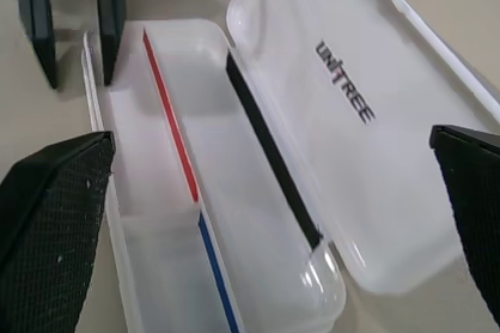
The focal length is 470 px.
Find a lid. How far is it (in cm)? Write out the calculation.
Pixel: (352, 80)
Opposite edges: (287, 162), (431, 32)
Size in the image = √((431 − 287)² + (162 − 32)²) = 194 px
Real size ≈ 9.3 cm
Distance from the camera = focal length × real size / size in the image = 470 × 9.3 / 194 = 22.5 cm
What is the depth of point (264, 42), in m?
0.276
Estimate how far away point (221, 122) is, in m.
0.272
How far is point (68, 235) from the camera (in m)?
0.076
